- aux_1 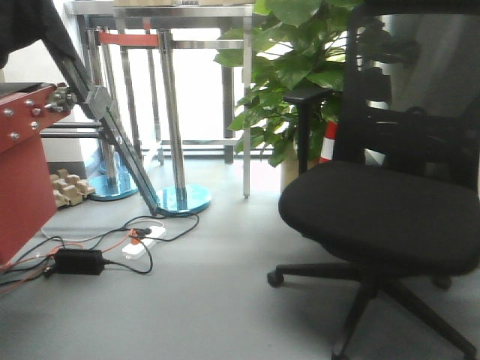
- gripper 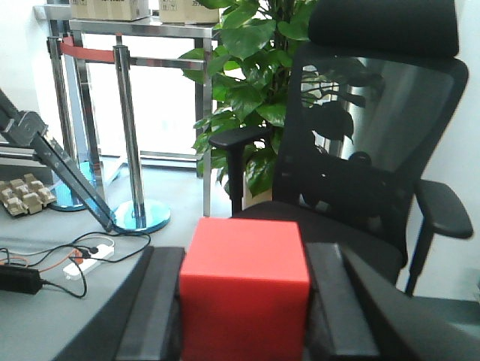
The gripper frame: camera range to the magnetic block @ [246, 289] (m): 0.09
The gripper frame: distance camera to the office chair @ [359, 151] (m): 1.11
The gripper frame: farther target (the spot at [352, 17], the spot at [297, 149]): spot at [297, 149]
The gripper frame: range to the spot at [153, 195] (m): 2.16
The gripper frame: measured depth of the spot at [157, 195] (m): 2.16
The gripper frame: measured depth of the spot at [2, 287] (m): 1.42
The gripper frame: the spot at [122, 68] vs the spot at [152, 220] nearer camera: spot at [122, 68]
